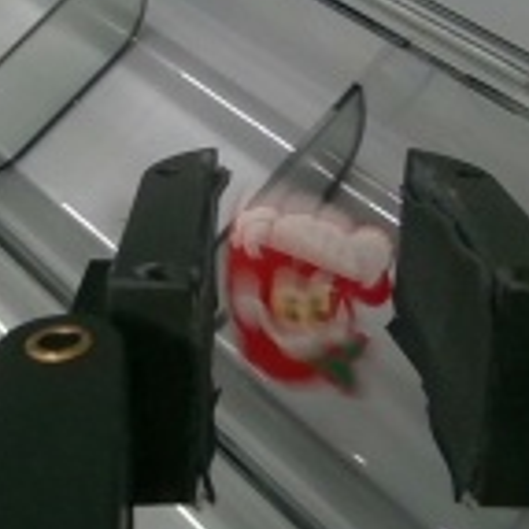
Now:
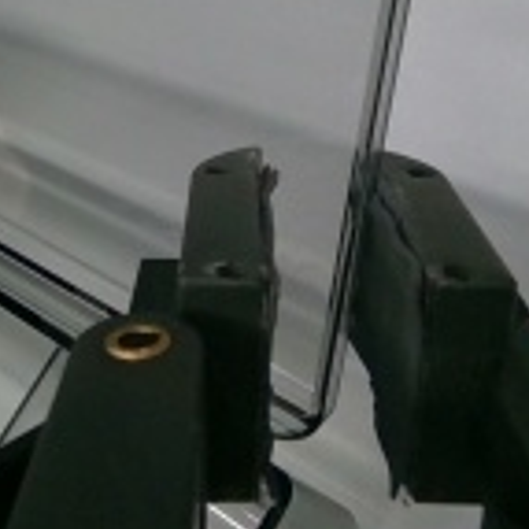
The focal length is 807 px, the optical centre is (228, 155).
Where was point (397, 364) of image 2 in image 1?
on the gripper
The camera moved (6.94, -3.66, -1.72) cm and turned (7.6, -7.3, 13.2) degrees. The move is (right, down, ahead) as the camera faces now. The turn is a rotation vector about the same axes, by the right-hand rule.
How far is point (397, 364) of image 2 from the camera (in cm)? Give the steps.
In image 1: it moves with the camera, so can't triangulate
Estimated depth ≈ 7.8 cm
